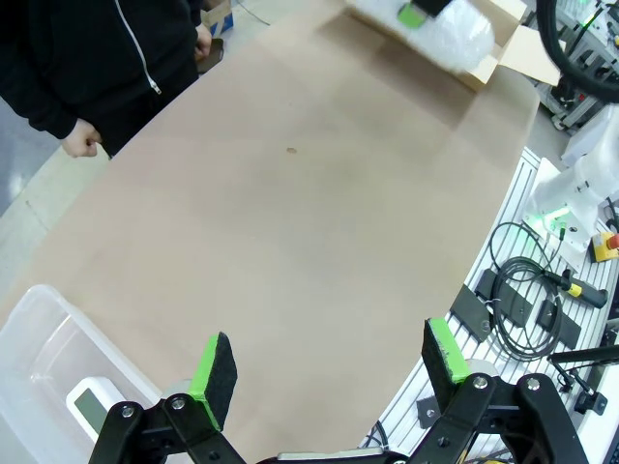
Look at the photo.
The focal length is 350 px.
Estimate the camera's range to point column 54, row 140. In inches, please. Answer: 59 inches.
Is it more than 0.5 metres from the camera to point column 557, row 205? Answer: Yes.
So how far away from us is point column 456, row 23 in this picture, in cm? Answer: 28 centimetres.
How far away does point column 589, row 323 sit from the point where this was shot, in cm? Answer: 67 centimetres.
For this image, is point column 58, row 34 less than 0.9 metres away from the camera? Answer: Yes.
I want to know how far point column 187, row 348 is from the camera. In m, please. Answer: 0.46 metres.
